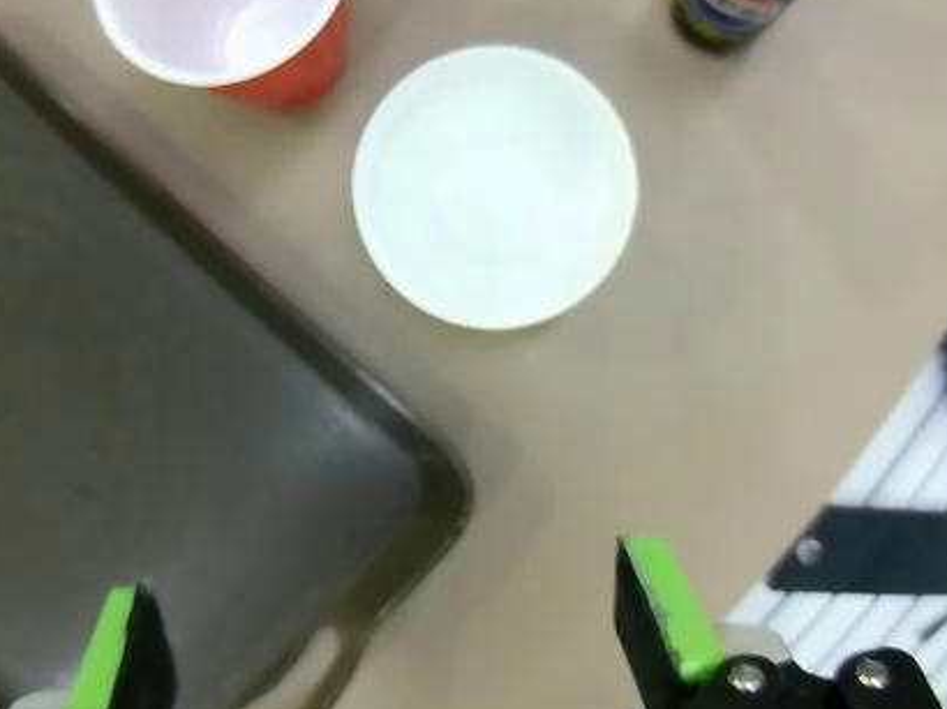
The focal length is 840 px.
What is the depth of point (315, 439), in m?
0.37
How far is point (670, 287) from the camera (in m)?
0.35
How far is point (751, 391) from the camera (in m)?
0.35
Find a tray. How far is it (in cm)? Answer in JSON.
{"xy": [19, 393], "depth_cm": 38.8}
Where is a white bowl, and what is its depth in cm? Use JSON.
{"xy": [497, 174], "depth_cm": 33.7}
